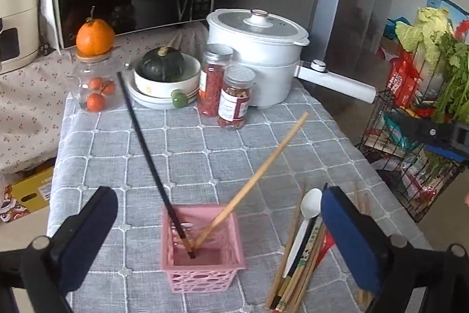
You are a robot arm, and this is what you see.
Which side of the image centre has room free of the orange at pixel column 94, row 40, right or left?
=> right
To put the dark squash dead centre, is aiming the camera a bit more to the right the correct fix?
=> no
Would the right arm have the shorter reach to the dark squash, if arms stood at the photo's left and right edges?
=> no
